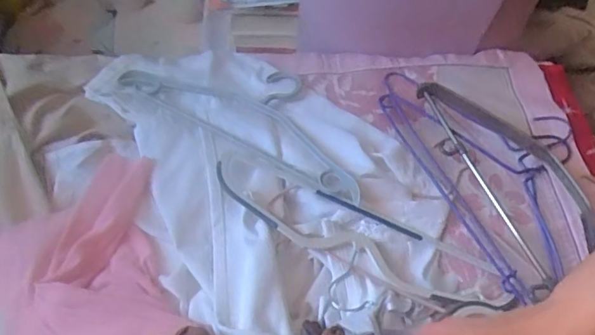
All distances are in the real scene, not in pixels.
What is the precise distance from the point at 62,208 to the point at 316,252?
314 mm

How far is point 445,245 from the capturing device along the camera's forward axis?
626 millimetres

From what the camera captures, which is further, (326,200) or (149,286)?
(326,200)

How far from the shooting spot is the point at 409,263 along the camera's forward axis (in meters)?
0.609

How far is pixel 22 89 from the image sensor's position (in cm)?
68.4

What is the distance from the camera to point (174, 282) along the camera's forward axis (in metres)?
0.559

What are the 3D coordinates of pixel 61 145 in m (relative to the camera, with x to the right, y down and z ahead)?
(-0.312, -0.029, 0.643)

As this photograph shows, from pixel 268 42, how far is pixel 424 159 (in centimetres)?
59.5

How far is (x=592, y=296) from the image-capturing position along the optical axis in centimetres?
36.9

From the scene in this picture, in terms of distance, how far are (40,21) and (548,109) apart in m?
1.156

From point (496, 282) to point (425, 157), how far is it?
0.189 m

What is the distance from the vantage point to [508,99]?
2.429ft

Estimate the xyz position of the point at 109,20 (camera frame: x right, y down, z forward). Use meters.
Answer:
(-0.489, -0.382, 1.262)

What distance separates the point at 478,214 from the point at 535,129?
6.78 inches

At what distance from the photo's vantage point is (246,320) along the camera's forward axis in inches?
20.49

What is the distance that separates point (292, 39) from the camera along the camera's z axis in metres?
1.143

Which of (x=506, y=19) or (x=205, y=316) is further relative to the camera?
(x=506, y=19)

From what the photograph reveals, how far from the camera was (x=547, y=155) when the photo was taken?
68.1cm

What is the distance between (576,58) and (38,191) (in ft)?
3.311

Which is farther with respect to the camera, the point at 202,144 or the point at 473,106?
the point at 473,106

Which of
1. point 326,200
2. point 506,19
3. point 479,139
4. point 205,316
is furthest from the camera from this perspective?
point 506,19

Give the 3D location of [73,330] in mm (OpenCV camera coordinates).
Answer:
(-233, 169, 505)

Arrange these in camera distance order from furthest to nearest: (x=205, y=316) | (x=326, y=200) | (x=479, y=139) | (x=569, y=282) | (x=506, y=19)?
(x=506, y=19)
(x=479, y=139)
(x=326, y=200)
(x=205, y=316)
(x=569, y=282)
